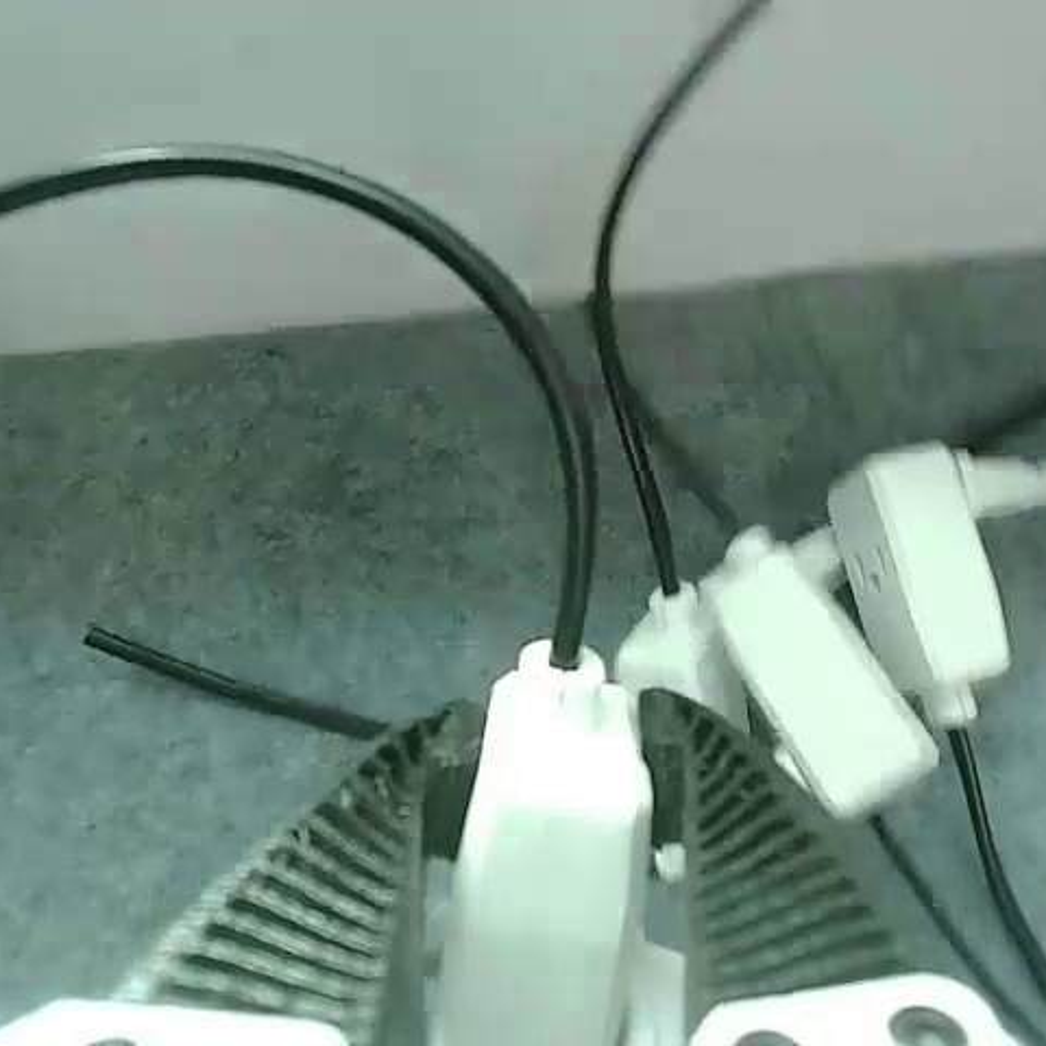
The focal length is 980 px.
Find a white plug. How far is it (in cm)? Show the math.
Location: (857, 746)
Edge pixels: (762, 704), (859, 637)
Span in the image = √((859 - 762)² + (704 - 637)²) = 118 px
Actual span ≈ 2.4 cm
Distance from the camera = focal length × actual span / span in the image = 980 × 2.4 / 118 = 19.9 cm
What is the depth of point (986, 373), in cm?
27.1
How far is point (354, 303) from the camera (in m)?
0.324
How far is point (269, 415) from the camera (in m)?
0.323
